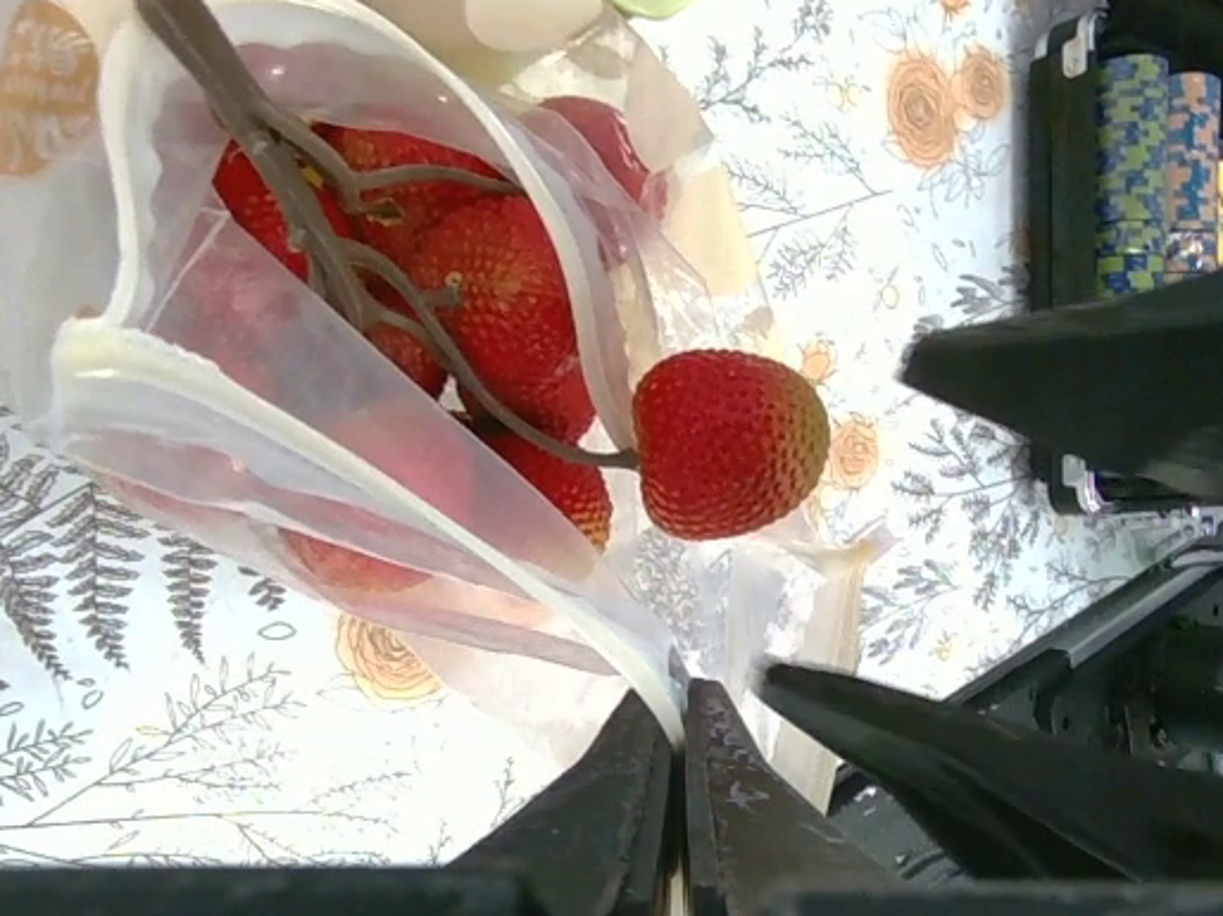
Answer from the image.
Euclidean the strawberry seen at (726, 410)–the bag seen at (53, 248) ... 170 millimeters
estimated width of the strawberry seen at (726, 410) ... 36 millimeters
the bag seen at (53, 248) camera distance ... 237 millimeters
